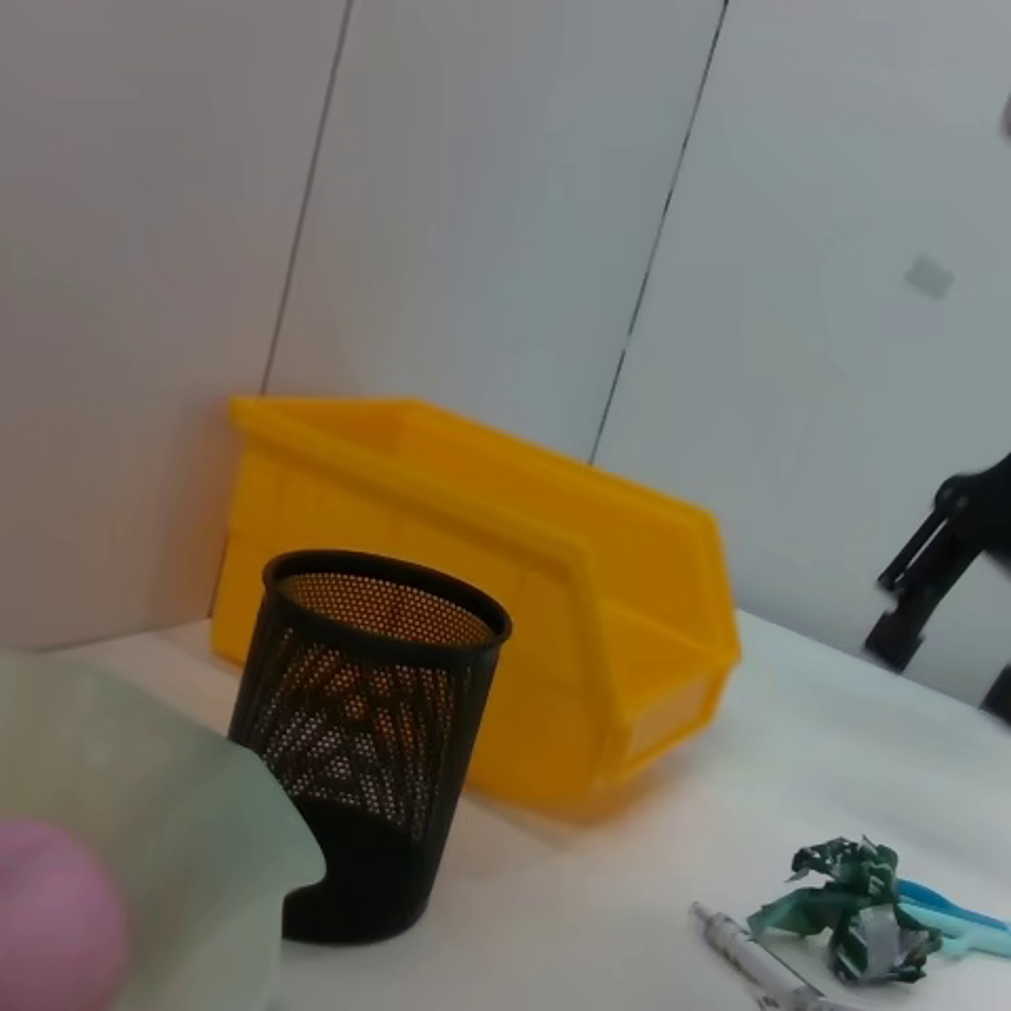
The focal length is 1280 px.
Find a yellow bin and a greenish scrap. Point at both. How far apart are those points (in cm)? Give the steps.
Yellow bin: pixel (595, 664), depth ≈ 48.8 cm
Greenish scrap: pixel (881, 942), depth ≈ 45.9 cm
Gap in the image plane ≈ 13.9 cm
Depth gap = 48.8 - 45.9 = 2.9 cm
Total distance = sqrt(gap in the image plane^2 + depth gap^2) = sqrt(13.9^2 + 2.9^2) = 14.2 cm
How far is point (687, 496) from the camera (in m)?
0.951
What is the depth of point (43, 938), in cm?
30.0
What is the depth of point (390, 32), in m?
0.597
